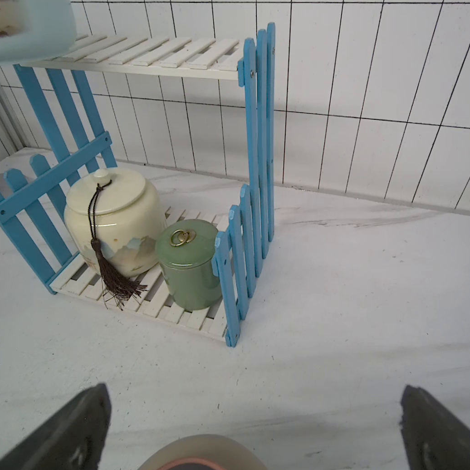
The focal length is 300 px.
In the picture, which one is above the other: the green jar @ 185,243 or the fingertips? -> the green jar @ 185,243
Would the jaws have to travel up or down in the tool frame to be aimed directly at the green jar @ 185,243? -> down
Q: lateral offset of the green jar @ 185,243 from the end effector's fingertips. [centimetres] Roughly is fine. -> left by 8
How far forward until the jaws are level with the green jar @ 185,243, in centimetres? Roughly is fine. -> 25
